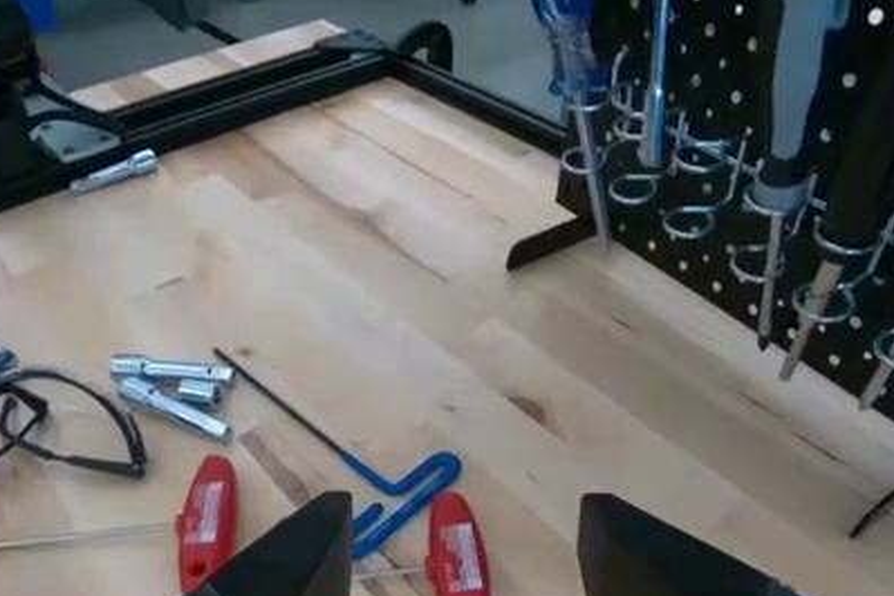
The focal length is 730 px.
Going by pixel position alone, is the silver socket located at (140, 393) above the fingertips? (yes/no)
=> Yes.
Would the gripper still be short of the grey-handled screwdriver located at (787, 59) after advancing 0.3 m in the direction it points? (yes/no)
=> No.
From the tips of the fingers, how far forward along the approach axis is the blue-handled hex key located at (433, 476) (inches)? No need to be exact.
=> 9
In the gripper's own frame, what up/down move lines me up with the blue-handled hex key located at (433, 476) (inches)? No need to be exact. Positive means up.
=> -4
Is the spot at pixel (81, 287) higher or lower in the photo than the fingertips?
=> Higher.
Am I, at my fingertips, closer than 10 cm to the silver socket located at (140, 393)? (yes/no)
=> No.
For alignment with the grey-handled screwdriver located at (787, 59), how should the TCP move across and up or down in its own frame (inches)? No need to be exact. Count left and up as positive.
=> -5, 3
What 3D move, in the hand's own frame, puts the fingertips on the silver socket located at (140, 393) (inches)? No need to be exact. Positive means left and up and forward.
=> 6, -3, 11
